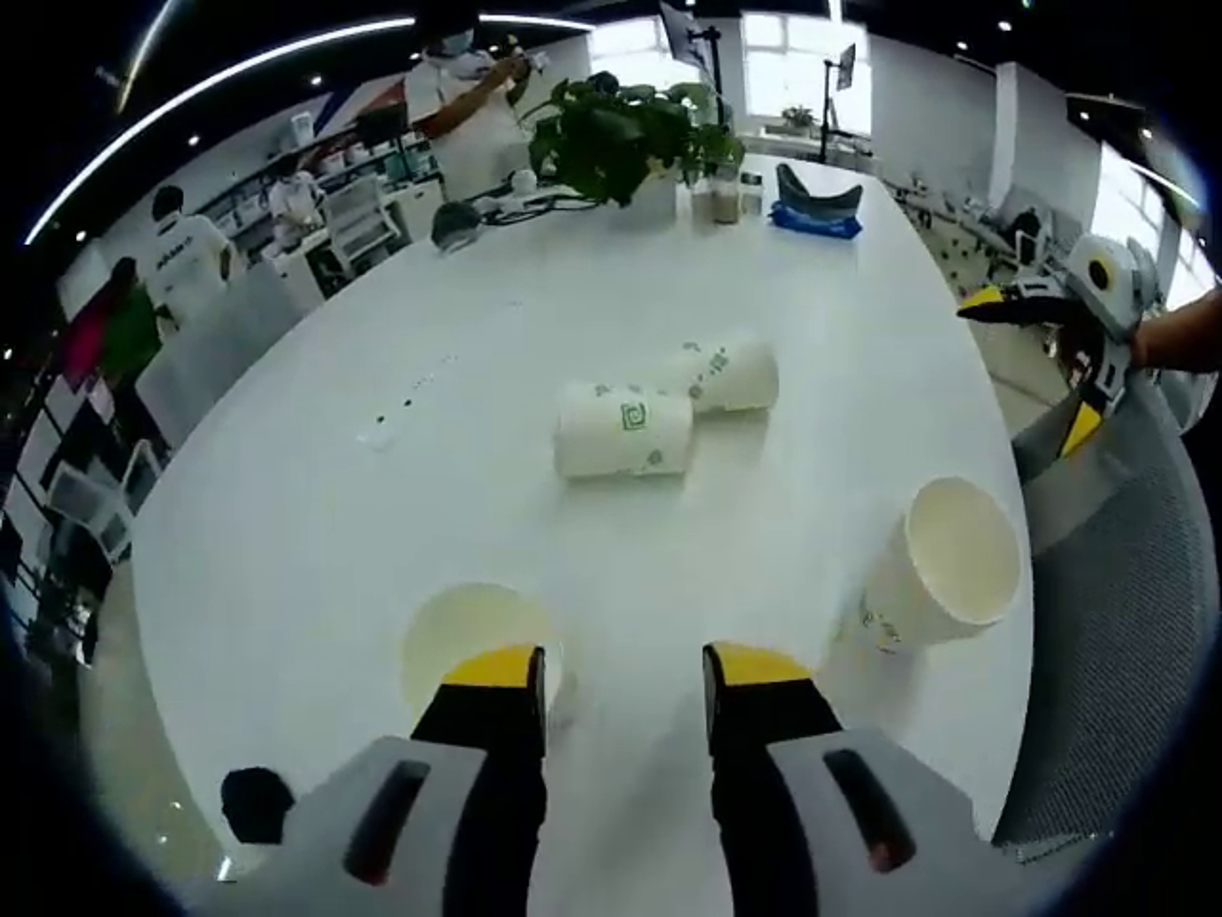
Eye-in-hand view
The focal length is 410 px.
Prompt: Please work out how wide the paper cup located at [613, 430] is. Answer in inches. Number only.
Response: 2.1

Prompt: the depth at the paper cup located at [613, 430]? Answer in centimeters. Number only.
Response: 24.0

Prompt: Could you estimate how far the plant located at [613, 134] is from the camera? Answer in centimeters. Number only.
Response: 47.3

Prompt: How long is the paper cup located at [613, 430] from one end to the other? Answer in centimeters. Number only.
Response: 8.2

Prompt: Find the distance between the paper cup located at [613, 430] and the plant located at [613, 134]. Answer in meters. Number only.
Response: 0.527

